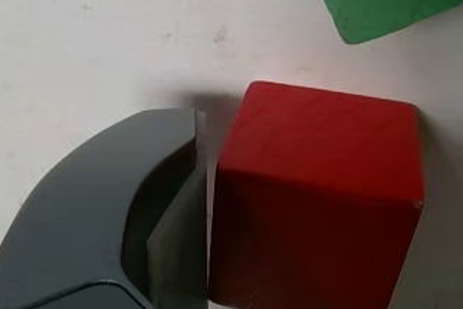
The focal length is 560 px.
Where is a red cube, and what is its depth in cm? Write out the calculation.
Pixel: (319, 174)
Edge pixels: (214, 190), (416, 224)
Size in pixels = √((416 − 214)² + (224 − 190)²) = 205 px
Real size ≈ 3.8 cm
Distance from the camera = focal length × real size ÷ size in pixels = 560 × 3.8 ÷ 205 = 10.4 cm
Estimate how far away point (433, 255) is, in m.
0.155
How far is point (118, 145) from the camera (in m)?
0.103
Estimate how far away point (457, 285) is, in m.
0.159
